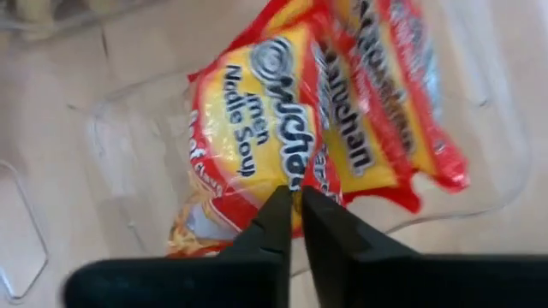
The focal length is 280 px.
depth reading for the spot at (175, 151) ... 23 centimetres
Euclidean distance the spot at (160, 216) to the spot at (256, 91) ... 15 centimetres
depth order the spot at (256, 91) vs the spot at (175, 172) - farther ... The spot at (175, 172)
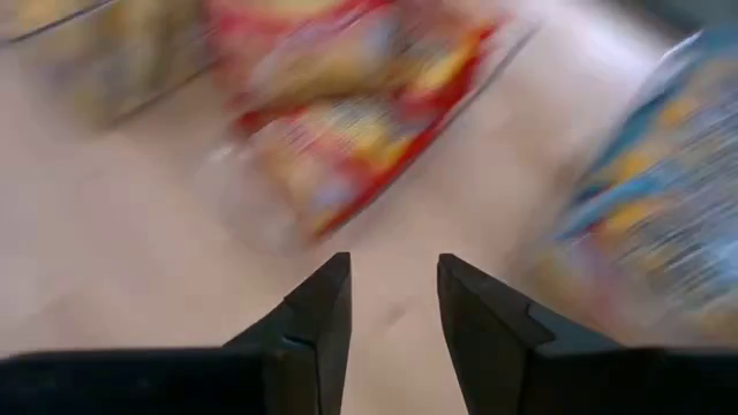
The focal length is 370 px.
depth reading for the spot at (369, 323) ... 27 centimetres
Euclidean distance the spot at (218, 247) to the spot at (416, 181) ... 17 centimetres
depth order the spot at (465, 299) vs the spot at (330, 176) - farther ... The spot at (330, 176)
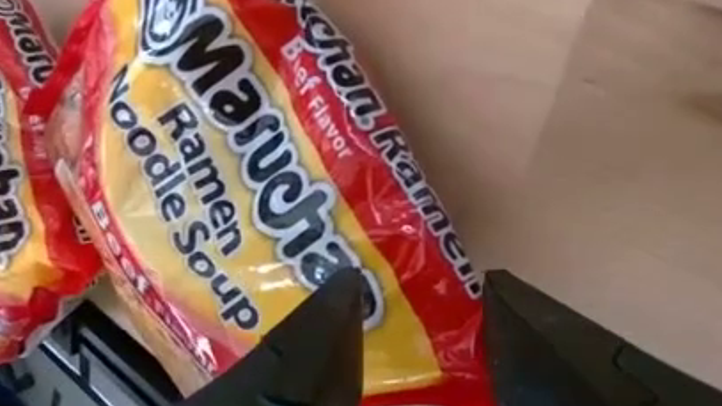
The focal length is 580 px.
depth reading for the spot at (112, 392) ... 27 centimetres
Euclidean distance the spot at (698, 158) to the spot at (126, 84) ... 12 centimetres
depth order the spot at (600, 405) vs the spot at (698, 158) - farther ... The spot at (698, 158)
